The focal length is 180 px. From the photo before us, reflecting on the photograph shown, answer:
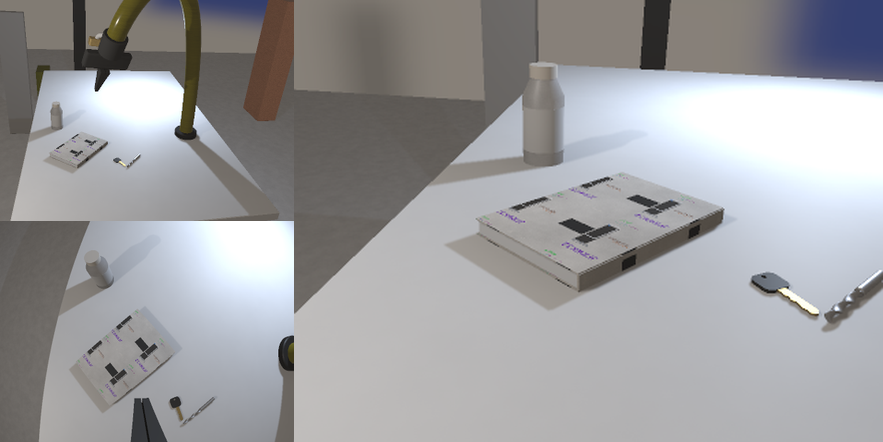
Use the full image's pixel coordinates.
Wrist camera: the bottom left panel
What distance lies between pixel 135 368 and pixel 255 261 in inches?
17.04

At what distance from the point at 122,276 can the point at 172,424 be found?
35.7cm

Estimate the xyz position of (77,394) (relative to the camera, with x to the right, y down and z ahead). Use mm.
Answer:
(-153, 142, 362)

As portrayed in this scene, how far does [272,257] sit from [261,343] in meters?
0.27

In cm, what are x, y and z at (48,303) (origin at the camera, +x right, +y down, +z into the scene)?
(-86.7, -25.5, 139.6)

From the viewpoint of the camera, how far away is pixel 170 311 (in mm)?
392

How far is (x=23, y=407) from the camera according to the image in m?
1.23

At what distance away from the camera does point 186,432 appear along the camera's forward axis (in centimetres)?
34.4

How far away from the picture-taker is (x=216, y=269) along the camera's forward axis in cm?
41.0

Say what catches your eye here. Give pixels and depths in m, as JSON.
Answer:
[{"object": "book", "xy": [125, 357], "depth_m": 0.361}, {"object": "bottle", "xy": [98, 269], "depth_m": 0.325}, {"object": "key", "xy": [177, 405], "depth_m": 0.353}]

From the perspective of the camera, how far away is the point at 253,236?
432mm

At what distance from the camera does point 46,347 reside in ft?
4.35

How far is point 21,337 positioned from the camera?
1.35 metres

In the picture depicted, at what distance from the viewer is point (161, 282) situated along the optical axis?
0.41 m
